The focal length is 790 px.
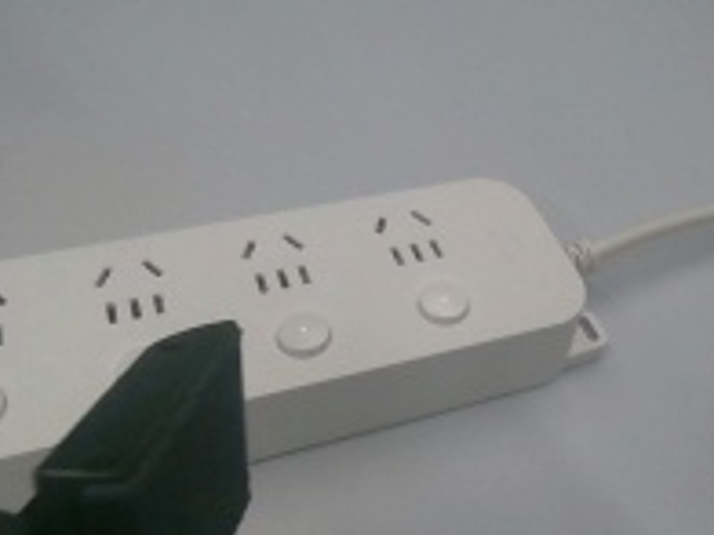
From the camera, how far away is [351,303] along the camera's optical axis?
0.755 feet

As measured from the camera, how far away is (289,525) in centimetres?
21.5

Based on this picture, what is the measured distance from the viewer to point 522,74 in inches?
14.85

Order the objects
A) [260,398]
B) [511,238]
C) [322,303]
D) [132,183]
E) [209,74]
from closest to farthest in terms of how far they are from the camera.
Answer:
[260,398] → [322,303] → [511,238] → [132,183] → [209,74]

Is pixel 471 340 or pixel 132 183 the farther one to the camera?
pixel 132 183

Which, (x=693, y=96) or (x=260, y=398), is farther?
(x=693, y=96)

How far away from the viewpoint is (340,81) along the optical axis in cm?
36.5

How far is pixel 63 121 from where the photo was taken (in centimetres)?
33.1

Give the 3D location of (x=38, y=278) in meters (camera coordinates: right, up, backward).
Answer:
(-0.091, -0.003, -0.231)

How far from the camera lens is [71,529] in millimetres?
68

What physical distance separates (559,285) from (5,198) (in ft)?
0.662

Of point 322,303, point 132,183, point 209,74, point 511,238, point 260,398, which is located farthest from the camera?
point 209,74

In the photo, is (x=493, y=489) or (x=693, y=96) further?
(x=693, y=96)

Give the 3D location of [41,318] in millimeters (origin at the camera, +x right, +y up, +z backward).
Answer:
(-86, -14, -221)

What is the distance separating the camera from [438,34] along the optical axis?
1.306ft

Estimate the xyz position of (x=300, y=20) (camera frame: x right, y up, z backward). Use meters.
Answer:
(-0.027, 0.121, -0.398)

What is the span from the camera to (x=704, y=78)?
385 millimetres

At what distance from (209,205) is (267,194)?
0.022m

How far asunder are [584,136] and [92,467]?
313 mm

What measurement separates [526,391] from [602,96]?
7.06 inches

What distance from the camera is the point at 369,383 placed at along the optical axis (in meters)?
0.219

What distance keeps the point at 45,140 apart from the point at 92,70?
50 millimetres

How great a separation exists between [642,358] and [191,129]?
200 mm
